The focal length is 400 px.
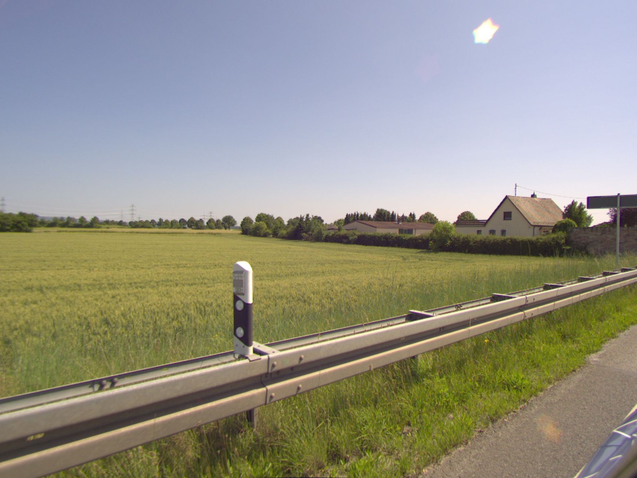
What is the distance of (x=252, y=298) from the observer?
447 inches

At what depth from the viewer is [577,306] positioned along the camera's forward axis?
22.5ft

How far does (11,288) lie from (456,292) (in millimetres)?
15216

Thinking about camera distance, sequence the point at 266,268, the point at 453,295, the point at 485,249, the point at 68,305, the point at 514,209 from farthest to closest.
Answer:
the point at 514,209 > the point at 485,249 > the point at 266,268 > the point at 68,305 > the point at 453,295

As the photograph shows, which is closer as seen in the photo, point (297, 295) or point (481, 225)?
point (297, 295)

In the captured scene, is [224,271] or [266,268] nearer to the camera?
[224,271]

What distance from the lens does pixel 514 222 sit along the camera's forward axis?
60495 millimetres

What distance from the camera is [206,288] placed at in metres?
13.3

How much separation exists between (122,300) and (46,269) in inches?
547

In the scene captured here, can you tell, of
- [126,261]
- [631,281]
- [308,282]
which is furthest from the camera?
[126,261]

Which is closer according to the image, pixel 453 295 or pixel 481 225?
pixel 453 295

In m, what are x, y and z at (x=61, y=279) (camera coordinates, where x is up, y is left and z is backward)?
(-1.66, 11.07, -16.71)

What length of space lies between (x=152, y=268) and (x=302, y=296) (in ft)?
45.9

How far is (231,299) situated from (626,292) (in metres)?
9.78

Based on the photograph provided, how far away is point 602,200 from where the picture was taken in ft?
43.8

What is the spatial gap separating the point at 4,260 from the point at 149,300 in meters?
20.4

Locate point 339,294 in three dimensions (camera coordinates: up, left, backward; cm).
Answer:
(-168, -65, -1234)

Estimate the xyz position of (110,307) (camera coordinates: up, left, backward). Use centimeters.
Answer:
(-158, 502, -940)

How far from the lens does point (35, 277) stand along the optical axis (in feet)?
55.5

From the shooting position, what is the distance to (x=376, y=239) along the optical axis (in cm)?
6522

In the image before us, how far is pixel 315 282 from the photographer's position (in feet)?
50.2

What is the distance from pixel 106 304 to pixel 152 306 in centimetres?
125

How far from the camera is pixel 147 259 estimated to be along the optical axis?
91.9ft
